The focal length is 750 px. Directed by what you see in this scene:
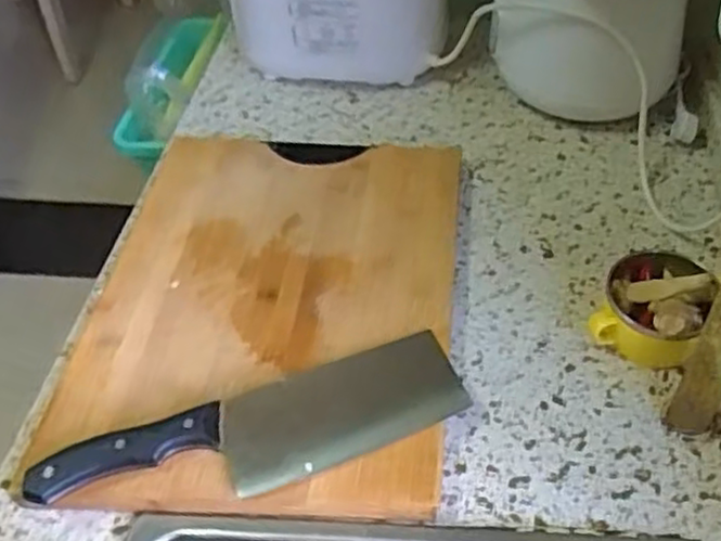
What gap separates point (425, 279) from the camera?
64.2cm

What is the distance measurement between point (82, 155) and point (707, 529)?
6.414ft

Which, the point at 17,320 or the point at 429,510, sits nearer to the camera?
the point at 429,510

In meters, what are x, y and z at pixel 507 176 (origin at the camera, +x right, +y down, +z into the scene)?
(0.154, -0.099, 0.778)

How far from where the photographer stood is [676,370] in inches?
23.18

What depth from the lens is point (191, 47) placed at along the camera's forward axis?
115.7 centimetres

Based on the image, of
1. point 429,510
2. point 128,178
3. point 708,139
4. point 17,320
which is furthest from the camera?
point 128,178

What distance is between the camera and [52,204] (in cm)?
198.4

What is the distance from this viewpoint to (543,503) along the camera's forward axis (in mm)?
529

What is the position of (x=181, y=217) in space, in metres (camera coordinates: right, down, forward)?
(-0.161, -0.048, 0.741)

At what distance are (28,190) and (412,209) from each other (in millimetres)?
1701

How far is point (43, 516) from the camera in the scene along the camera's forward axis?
1.857 ft

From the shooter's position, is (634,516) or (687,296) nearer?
(634,516)

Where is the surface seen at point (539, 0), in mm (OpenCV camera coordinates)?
(174, -263, 725)

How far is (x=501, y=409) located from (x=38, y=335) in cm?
145.1

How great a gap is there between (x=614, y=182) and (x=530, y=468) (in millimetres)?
344

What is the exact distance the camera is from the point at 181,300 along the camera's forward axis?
26.32 inches

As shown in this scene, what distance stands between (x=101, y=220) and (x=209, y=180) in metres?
1.285

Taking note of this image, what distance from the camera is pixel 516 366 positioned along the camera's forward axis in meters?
0.613

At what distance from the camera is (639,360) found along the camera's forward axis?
60.2cm

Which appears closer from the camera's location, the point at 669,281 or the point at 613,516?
the point at 613,516

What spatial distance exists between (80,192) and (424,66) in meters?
1.387

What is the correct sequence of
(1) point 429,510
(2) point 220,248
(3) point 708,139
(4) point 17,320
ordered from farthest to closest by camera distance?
(4) point 17,320
(3) point 708,139
(2) point 220,248
(1) point 429,510
